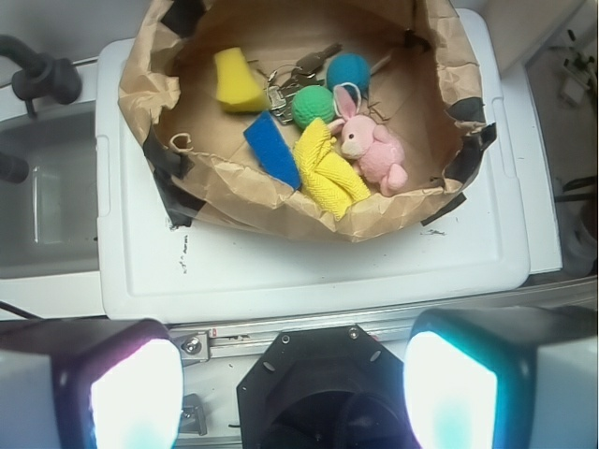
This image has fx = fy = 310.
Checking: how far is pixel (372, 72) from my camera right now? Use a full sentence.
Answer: Looking through the camera, pixel (372, 72) is about 29.7cm away.
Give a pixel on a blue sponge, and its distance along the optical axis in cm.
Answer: (271, 148), 26.9cm
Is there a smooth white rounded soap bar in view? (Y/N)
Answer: N
